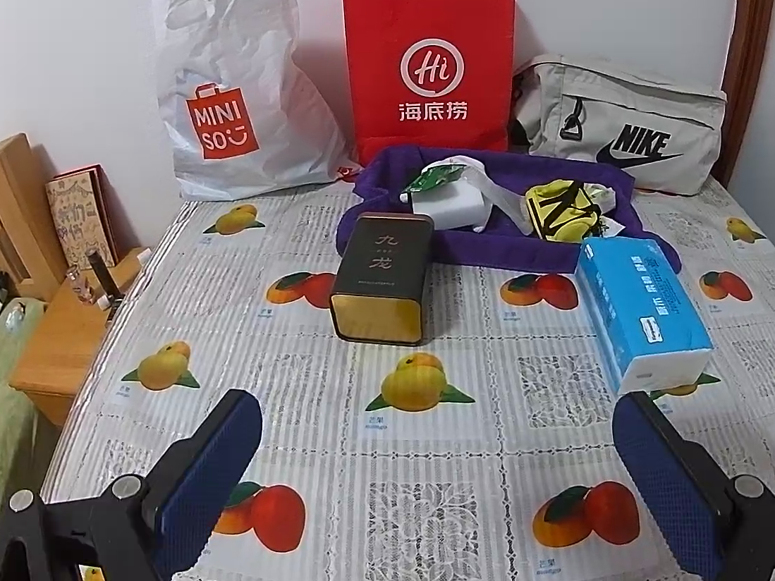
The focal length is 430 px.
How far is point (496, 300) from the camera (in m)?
0.439
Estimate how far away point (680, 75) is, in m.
0.679
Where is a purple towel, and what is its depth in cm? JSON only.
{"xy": [505, 248], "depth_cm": 45.9}
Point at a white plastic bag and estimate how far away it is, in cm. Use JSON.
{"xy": [250, 127], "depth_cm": 48.2}
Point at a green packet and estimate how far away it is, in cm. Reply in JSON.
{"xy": [430, 178], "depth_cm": 50.6}
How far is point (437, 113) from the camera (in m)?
0.588
